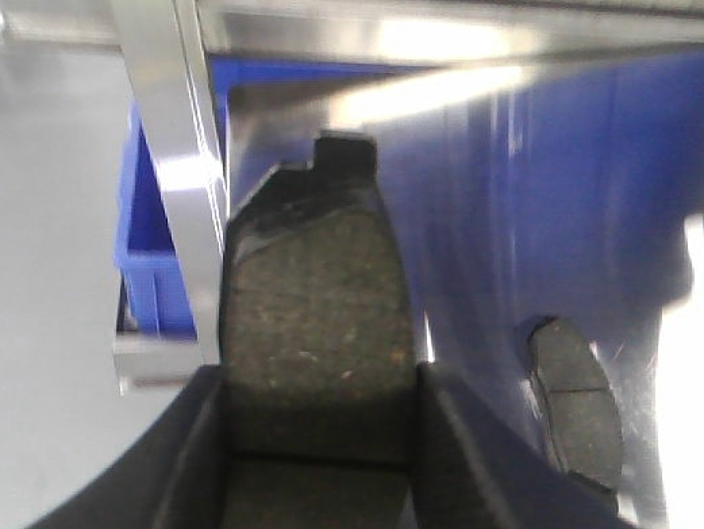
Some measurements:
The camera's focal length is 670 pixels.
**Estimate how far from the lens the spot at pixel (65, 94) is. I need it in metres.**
Its depth is about 1.919 metres.

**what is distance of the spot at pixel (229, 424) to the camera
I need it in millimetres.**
Depth: 110 millimetres.

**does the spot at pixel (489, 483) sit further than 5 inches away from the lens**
no

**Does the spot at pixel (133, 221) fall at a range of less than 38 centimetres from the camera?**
no

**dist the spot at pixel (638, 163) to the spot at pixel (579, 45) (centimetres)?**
Estimated: 15.3 centimetres.

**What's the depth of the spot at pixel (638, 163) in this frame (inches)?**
19.7 inches, roughly.

